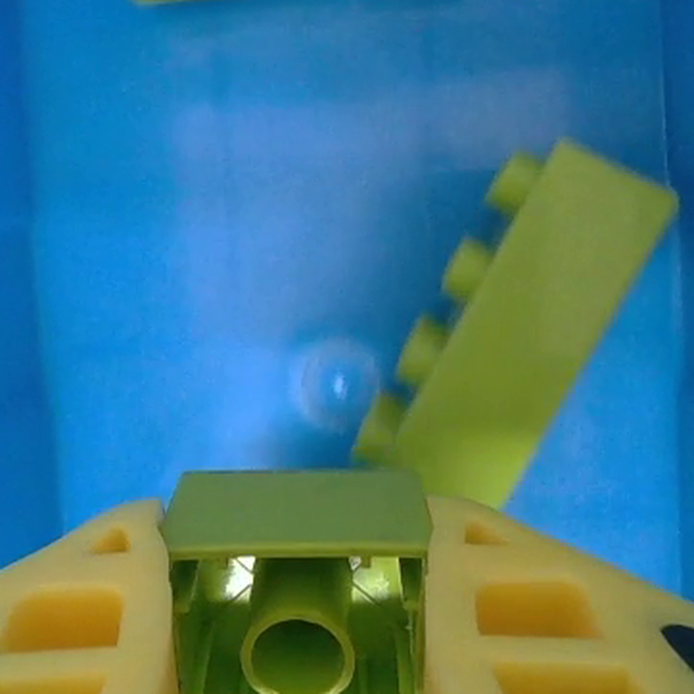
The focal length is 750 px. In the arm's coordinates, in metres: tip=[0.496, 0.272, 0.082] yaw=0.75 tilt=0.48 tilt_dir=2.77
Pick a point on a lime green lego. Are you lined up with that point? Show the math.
Lime green lego: pixel (294, 522)
Spot straight below the gripper: (294, 546)
Offset right in the image ≈ 0.002 m
Offset up in the image ≈ 0.008 m
Image right, in the arm's axes = (cos(yaw), sin(yaw)) = (cos(0.75), sin(0.75)) = (0.732, 0.682)
Image up, in the arm's axes = (-sin(yaw), cos(yaw)) = (-0.682, 0.732)
Move = offset right * image right + offset up * image up = 0.002 * (0.732, 0.682) + 0.008 * (-0.682, 0.732) = (-0.004, 0.007) m
Target = tip + move = (0.496, 0.272) + (-0.004, 0.007) = (0.492, 0.279) m
Distance to move = sqrt((-0.004)^2 + 0.007^2) = 0.008 m
Lined up (within 0.02 m)? 0.008 < 0.02, so yes
